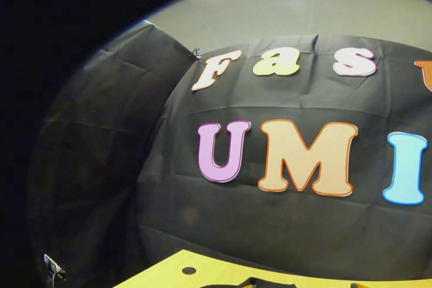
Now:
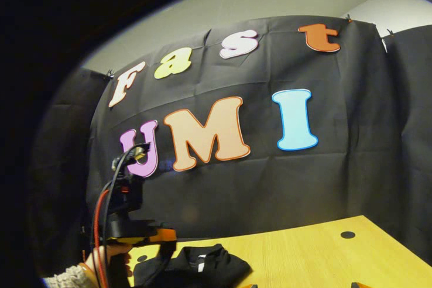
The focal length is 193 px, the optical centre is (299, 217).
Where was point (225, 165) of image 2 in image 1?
[319, 200]
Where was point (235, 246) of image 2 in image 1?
out of view
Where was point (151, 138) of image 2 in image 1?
[238, 141]
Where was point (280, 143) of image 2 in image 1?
[386, 192]
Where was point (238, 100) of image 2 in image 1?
[353, 129]
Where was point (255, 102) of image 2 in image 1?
[369, 137]
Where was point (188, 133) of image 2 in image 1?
[288, 151]
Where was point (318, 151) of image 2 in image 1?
[420, 210]
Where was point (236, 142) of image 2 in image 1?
[340, 178]
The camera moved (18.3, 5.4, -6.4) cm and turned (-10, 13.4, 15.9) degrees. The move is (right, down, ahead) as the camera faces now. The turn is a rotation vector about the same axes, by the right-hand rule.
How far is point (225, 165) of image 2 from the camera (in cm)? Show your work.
Match in image 1: (319, 200)
Lens distortion: too large to triangulate
Depth ≈ 71.9 cm
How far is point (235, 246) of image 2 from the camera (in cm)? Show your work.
Match in image 1: out of view, so can't triangulate
Depth ≈ 65.3 cm
